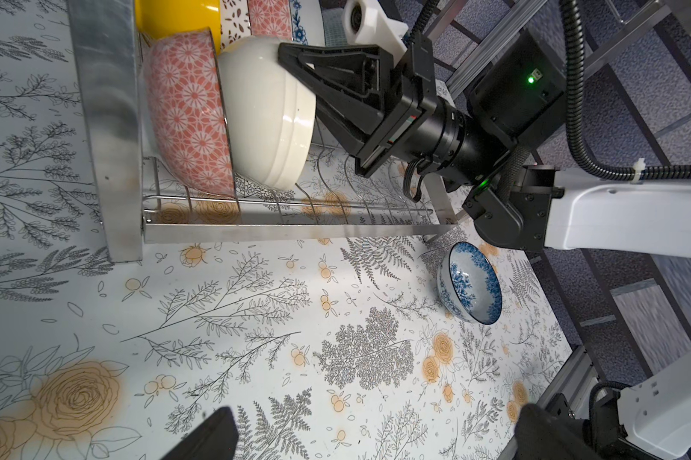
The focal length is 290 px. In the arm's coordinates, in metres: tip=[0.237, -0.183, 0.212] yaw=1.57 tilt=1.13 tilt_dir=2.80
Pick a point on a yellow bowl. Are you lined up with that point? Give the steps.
Yellow bowl: pixel (165, 18)
Where the gripper would land, going straight down: (233, 433)
Error right in the image ≈ -0.138 m
Error up in the image ≈ 0.262 m
Image right, in the arm's axes = (cos(yaw), sin(yaw)) = (cos(1.57), sin(1.57)) = (0.001, 1.000)
Image up, in the arm's axes = (-sin(yaw), cos(yaw)) = (-1.000, 0.001)
Move = error right · image right + error up · image up = -0.138 · (0.001, 1.000) + 0.262 · (-1.000, 0.001) = (-0.262, -0.138) m
Goal = tip + move = (0.237, -0.183) + (-0.262, -0.138) = (-0.025, -0.321) m
Distance to move = √((-0.262)² + (-0.138)²) = 0.296 m
Lined up (within 0.02 m)? 0.296 ≥ 0.02, so no
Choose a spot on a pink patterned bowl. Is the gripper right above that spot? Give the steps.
Pink patterned bowl: pixel (185, 104)
Where the gripper would land, going straight down: (233, 433)
Error right in the image ≈ -0.097 m
Error up in the image ≈ 0.162 m
Image right, in the arm's axes = (cos(yaw), sin(yaw)) = (cos(1.57), sin(1.57)) = (0.001, 1.000)
Image up, in the arm's axes = (-sin(yaw), cos(yaw)) = (-1.000, 0.001)
Move = error right · image right + error up · image up = -0.097 · (0.001, 1.000) + 0.162 · (-1.000, 0.001) = (-0.162, -0.097) m
Goal = tip + move = (0.237, -0.183) + (-0.162, -0.097) = (0.075, -0.280) m
Distance to move = √((-0.162)² + (-0.097)²) = 0.189 m
Lined up (within 0.02 m)? 0.189 ≥ 0.02, so no
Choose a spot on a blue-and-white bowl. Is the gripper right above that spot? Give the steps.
Blue-and-white bowl: pixel (470, 294)
Where the gripper would land, going straight down: (233, 433)
Error right in the image ≈ 0.311 m
Error up in the image ≈ 0.185 m
Image right, in the arm's axes = (cos(yaw), sin(yaw)) = (cos(1.57), sin(1.57)) = (0.001, 1.000)
Image up, in the arm's axes = (-sin(yaw), cos(yaw)) = (-1.000, 0.001)
Move = error right · image right + error up · image up = 0.311 · (0.001, 1.000) + 0.185 · (-1.000, 0.001) = (-0.185, 0.311) m
Goal = tip + move = (0.237, -0.183) + (-0.185, 0.311) = (0.052, 0.128) m
Distance to move = √((-0.185)² + 0.311²) = 0.362 m
Lined up (within 0.02 m)? 0.362 ≥ 0.02, so no
